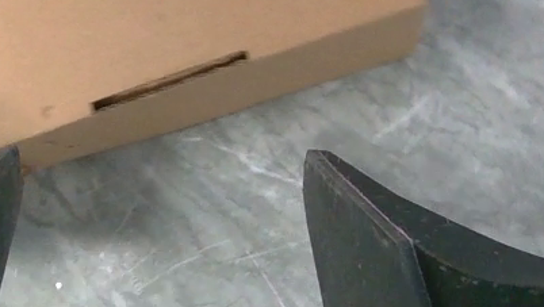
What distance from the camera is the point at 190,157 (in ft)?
0.876

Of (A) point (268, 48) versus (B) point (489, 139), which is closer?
(A) point (268, 48)

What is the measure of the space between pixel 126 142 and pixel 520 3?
176mm

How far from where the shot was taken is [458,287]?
0.237 feet

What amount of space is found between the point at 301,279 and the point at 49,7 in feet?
0.494

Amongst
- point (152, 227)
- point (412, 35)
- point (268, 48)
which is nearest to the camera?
point (268, 48)

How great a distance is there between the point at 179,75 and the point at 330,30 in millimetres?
54

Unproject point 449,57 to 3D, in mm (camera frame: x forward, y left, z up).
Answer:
(251, -72, 40)

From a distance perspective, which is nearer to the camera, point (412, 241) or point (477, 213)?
point (412, 241)

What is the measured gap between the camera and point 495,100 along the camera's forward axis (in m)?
0.247

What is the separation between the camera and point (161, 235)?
0.876 ft

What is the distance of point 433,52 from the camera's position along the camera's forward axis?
0.252 meters

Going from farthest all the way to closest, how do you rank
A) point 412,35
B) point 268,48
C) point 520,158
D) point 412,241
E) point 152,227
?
1. point 152,227
2. point 520,158
3. point 412,35
4. point 268,48
5. point 412,241

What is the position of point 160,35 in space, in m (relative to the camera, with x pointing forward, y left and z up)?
(0.204, 0.040, 0.042)

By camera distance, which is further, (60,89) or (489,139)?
(489,139)

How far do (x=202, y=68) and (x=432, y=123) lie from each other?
0.335 feet

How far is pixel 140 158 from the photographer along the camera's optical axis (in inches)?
10.68

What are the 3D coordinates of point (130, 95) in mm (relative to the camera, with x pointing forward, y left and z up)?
(206, 51, 21)

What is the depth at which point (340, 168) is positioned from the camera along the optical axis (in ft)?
0.425

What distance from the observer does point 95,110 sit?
0.680 feet

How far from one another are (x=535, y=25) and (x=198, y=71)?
0.454 feet

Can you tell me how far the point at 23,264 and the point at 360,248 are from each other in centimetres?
22.1

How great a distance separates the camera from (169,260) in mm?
266
